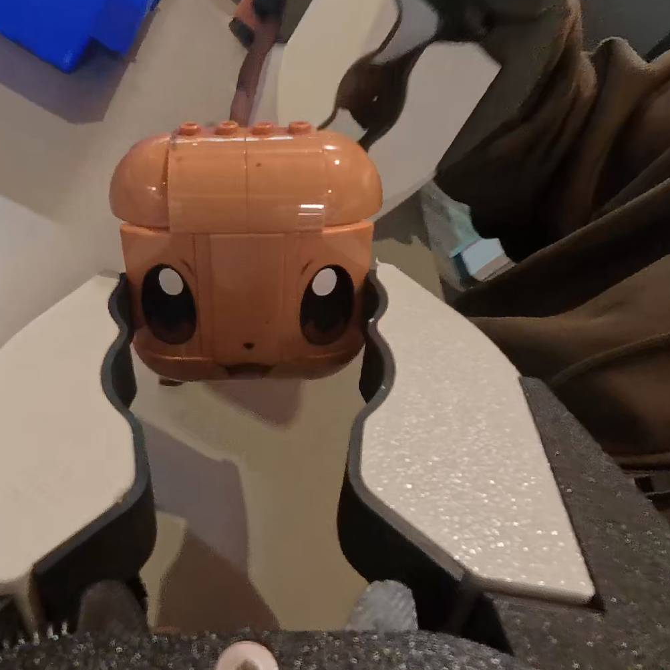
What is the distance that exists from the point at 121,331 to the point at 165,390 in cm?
9.0

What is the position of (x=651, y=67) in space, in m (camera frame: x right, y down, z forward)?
(0.200, -0.176, 0.381)

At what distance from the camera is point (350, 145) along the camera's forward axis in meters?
0.114

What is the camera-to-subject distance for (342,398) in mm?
246

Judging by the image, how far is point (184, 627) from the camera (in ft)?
0.483

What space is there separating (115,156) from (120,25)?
0.054m

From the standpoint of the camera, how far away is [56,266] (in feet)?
0.575

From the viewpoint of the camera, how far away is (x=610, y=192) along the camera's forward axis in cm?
40.1

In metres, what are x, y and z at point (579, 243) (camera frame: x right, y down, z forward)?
(0.146, -0.058, 0.361)

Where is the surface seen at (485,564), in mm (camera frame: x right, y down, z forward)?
(17, 27, 68)

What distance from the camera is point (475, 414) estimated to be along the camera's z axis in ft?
0.291

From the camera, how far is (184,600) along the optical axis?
5.94 inches

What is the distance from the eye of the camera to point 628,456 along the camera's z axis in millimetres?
274

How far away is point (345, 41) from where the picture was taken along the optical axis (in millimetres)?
166
